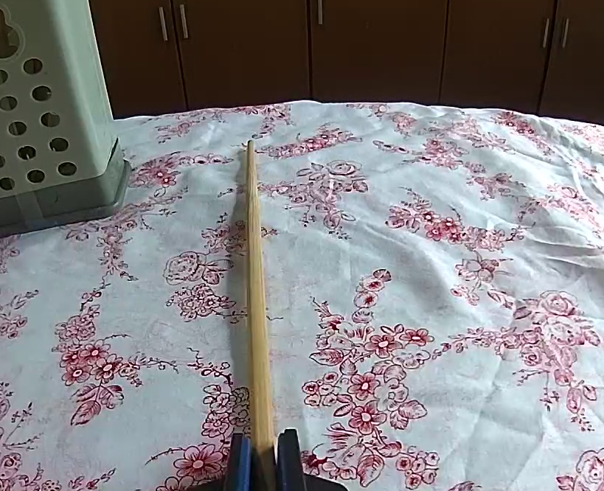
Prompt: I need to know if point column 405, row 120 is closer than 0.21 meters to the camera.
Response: no

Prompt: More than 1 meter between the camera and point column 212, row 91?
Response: yes

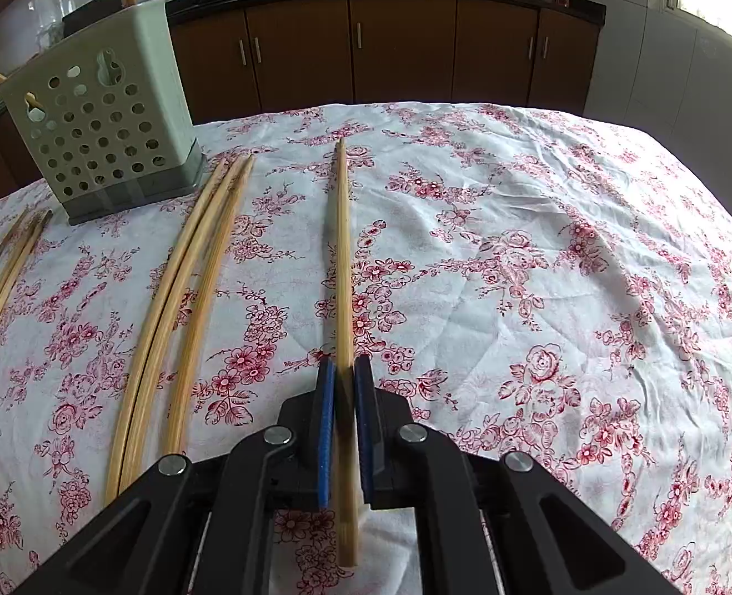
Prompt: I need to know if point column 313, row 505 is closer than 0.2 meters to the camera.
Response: yes

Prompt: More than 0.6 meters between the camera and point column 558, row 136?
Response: no

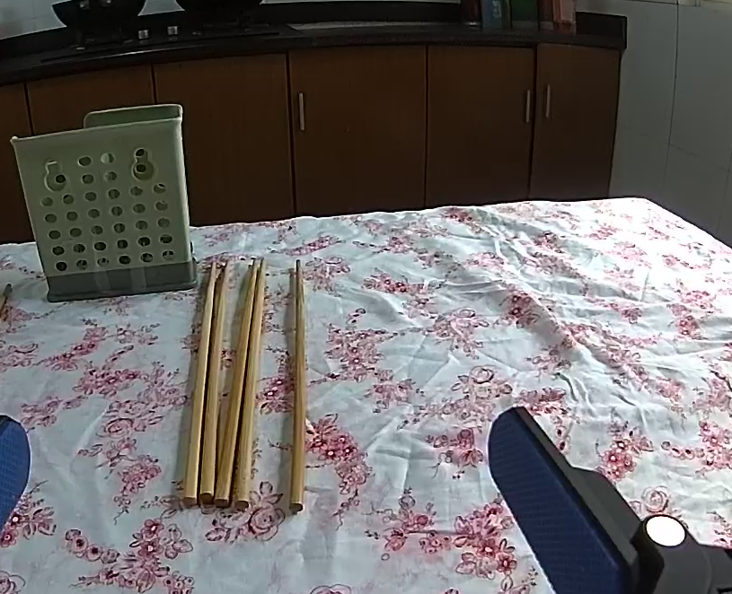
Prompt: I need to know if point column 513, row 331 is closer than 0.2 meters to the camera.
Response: no

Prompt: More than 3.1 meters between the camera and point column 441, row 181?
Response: no

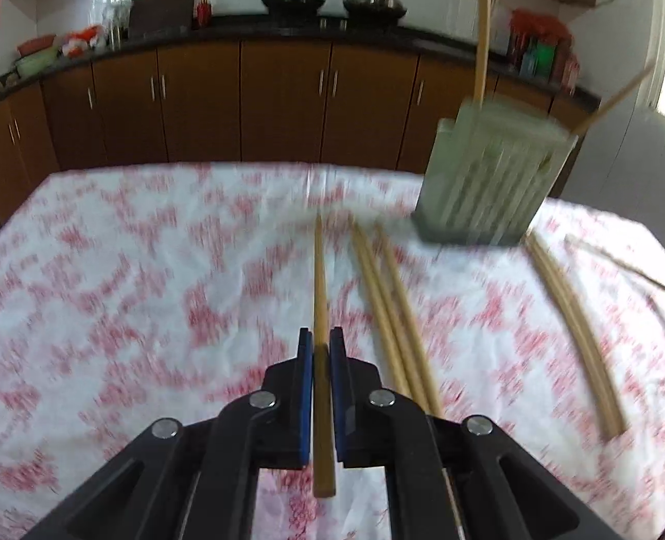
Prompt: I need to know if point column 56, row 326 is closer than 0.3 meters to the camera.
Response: yes

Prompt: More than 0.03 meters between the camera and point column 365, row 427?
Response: yes

